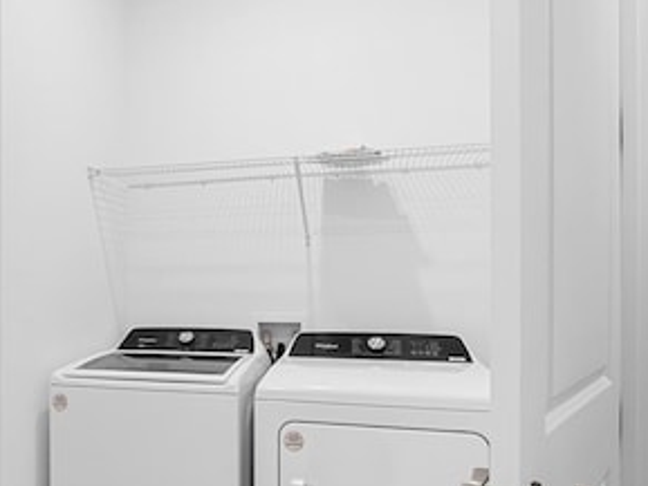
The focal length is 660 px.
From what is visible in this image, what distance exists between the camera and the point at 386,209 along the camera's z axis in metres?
2.56

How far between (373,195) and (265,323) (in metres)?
0.62

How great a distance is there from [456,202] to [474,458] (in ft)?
3.51

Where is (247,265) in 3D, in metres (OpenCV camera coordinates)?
(-0.31, 0.09, 2.60)

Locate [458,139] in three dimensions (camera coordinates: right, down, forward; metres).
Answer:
(0.45, -0.36, 2.56)

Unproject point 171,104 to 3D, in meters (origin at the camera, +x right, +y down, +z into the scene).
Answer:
(-0.64, -0.57, 2.70)

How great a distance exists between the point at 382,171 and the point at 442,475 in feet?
3.78

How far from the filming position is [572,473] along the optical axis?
978 mm

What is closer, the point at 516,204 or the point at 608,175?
the point at 516,204

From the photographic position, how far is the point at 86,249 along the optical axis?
7.56 feet

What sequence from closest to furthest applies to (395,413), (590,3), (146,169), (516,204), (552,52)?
(516,204) → (552,52) → (590,3) → (395,413) → (146,169)

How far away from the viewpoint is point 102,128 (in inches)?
97.3

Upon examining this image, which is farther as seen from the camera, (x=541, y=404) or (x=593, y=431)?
(x=593, y=431)

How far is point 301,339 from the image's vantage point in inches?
93.1

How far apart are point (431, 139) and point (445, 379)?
0.99m

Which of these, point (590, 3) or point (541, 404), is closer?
point (541, 404)

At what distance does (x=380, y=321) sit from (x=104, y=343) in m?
1.05

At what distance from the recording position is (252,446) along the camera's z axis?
1.96 meters

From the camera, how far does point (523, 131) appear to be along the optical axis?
0.77 metres

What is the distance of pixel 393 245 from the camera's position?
255 cm

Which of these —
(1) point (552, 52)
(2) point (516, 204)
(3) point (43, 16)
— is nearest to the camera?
(2) point (516, 204)

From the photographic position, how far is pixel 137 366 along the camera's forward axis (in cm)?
202

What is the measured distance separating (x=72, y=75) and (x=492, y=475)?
6.60ft
